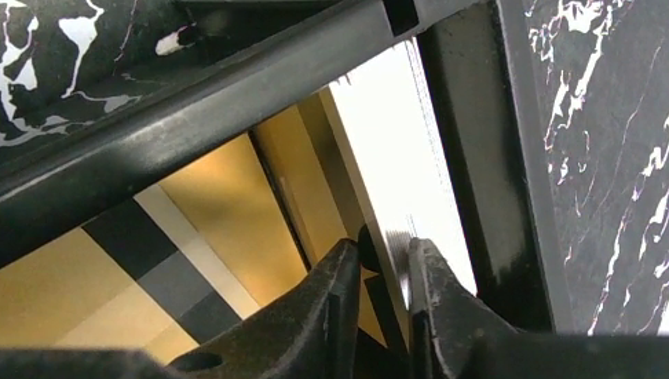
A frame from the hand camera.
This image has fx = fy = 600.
**For the spot at pixel column 285, row 345 and the spot at pixel column 401, row 166, whose distance to the camera is larger?**
The spot at pixel column 401, row 166

**From this vantage point, how far off is the spot at pixel column 270, row 320?**
Roughly 3.7 inches

**Estimate the distance between the camera and the spot at pixel column 192, row 32.**
Roughly 6.4 inches

**Tell me how far it is between the spot at pixel column 10, row 251 and the spot at pixel column 559, row 110.**
Roughly 9.8 inches

**depth check: the spot at pixel column 559, row 110 vs the spot at pixel column 10, row 251, which is farther**
The spot at pixel column 559, row 110

**In this picture, how far from the camera is the spot at pixel column 346, row 214?**
Roughly 5.6 inches

